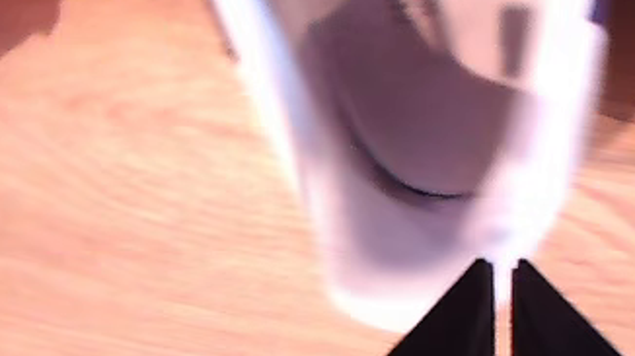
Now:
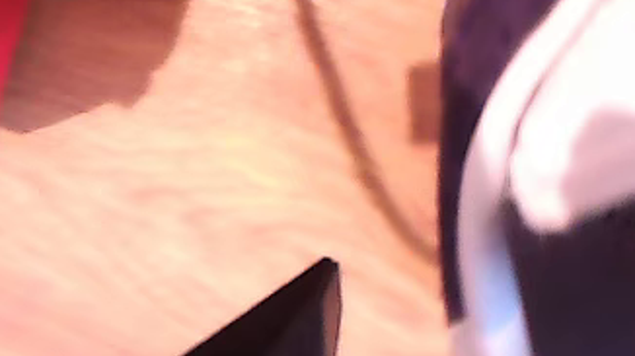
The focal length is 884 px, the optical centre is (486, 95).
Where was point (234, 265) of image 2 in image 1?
[154, 147]
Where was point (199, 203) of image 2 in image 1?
[116, 101]
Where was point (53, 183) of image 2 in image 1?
[6, 109]
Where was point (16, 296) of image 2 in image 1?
out of view
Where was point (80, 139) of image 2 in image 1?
[19, 68]
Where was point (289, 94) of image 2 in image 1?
out of view
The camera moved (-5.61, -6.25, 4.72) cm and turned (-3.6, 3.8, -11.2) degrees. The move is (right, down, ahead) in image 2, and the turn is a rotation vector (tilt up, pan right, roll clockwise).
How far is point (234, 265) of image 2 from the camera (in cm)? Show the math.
Same point in image 1: (154, 147)
Lens distortion: small
With the camera's turn undone = (154, 147) rotated by (3.6, -3.8, 11.2) degrees = (87, 19)
Shift in y = 19 - 265 = -246 px
Pixels from centre = 19 - 95 = -76 px
Depth = (focal length * move down - pixels from centre * move ahead) / shift = (884 * (-6.25) - (-76) * 4.72) / (-246) = (-5525 - (-358.72)) / (-246) = -5166.28 / (-246) = 21.0 cm
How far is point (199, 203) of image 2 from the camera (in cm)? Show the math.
Same point in image 1: (116, 101)
Lens distortion: small
With the camera's turn undone = (116, 101) rotated by (3.6, -3.8, 11.2) degrees = (55, -35)
Shift in y = -35 - 203 = -238 px
Pixels from centre = -35 - 95 = -130 px
Depth = (focal length * move down - pixels from centre * move ahead) / shift = (884 * (-6.25) - (-130) * 4.72) / (-238) = (-5525 - (-613.6)) / (-238) = -4911.4 / (-238) = 20.6 cm
